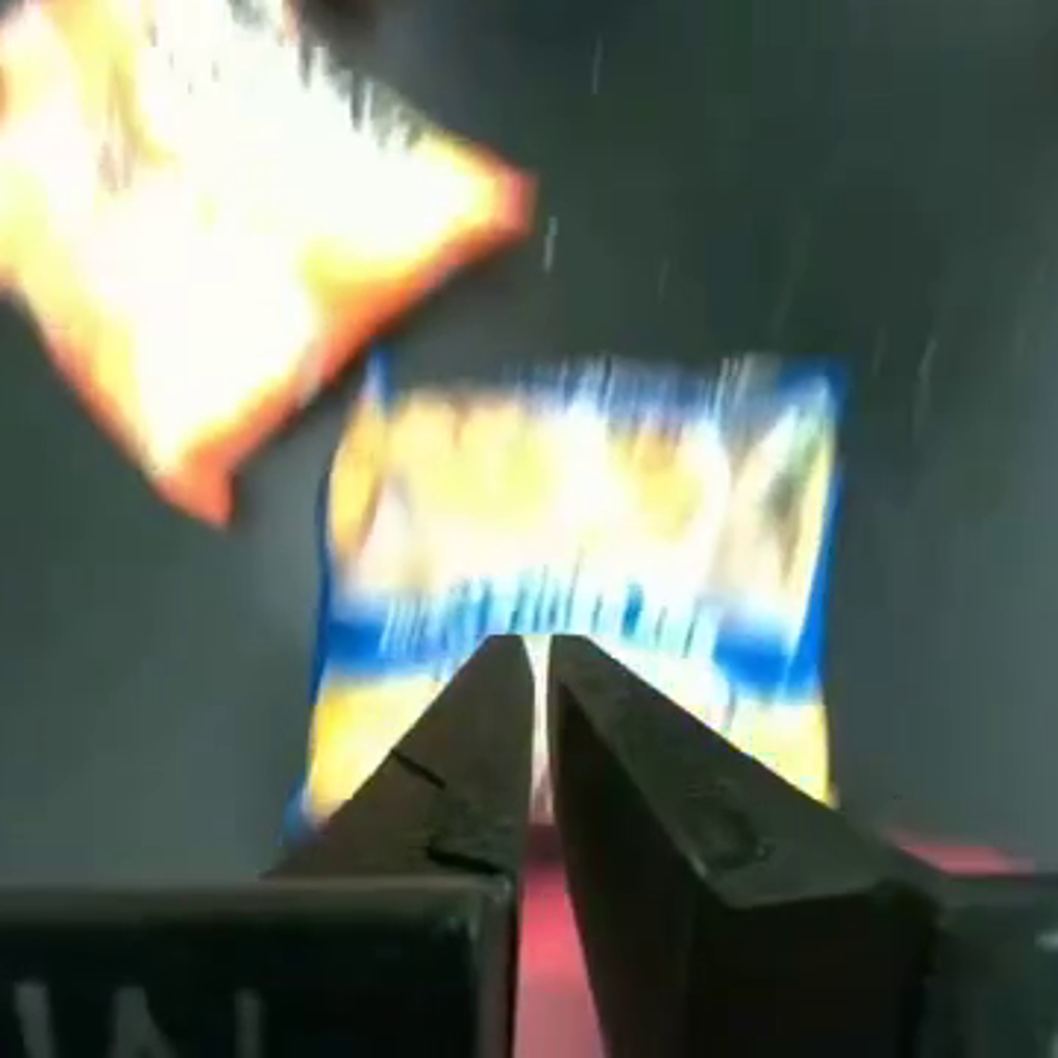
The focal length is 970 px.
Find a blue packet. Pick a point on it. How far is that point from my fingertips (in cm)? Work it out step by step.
Where the fingertips would meet: pixel (557, 688), depth ≈ 10.9 cm
Blue packet: pixel (592, 498), depth ≈ 23.2 cm
Ahead = object depth − fingertip depth = 23.2 − 10.9 = 12.3 cm
Right of the fingertips ≈ 2.0 cm
Down from the fingertips ≈ -2.5 cm
Straight-line distance = √(ahead² + right² + down²) = √(12.3² + 2.0² + (-2.5)²) = 12.7 cm
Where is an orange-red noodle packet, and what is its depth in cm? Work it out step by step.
Pixel: (139, 157)
Edges: (41, 330), (327, 50)
Apparent span = √((327 − 41)² + (330 − 50)²) = 400 px
True span ≈ 10.5 cm
Distance from the camera = focal length × true span ÷ apparent span = 970 × 10.5 ÷ 400 = 25.5 cm
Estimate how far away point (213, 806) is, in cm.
26.4
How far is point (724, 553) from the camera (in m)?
0.231
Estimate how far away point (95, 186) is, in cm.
24.7
